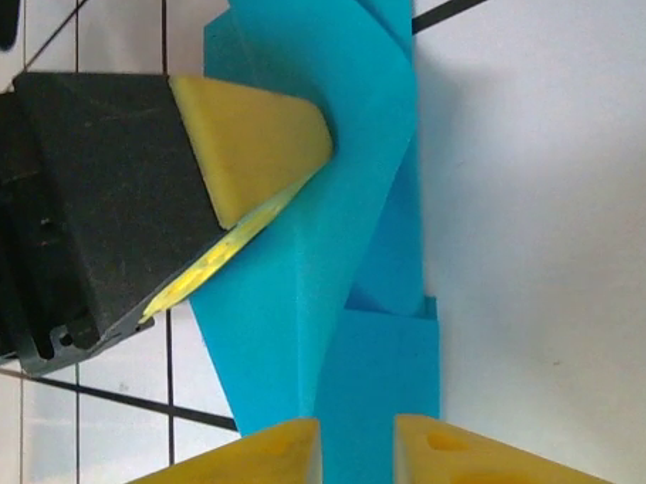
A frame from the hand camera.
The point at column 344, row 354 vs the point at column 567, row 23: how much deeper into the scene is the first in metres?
approximately 0.029 m
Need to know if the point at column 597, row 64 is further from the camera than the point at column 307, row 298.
no
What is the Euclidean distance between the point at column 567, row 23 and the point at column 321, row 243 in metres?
approximately 0.073 m
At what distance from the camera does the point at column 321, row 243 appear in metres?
approximately 0.141 m
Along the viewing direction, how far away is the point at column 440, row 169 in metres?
approximately 0.123 m
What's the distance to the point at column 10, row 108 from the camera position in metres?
approximately 0.125 m
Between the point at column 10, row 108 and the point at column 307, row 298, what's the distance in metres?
approximately 0.080 m
